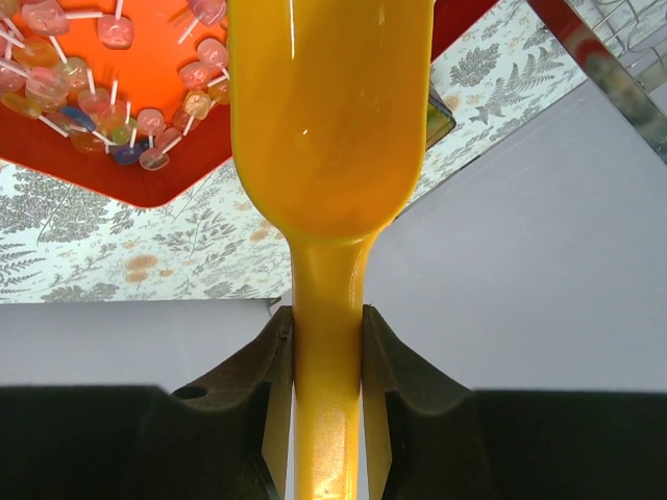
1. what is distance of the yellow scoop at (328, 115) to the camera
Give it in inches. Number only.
4.6
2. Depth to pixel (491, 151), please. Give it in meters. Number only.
0.664
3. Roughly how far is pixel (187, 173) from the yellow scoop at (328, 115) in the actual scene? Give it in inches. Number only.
10.3
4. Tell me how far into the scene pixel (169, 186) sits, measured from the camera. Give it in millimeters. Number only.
348
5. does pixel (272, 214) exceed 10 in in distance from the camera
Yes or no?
No.
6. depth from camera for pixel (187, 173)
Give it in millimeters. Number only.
345
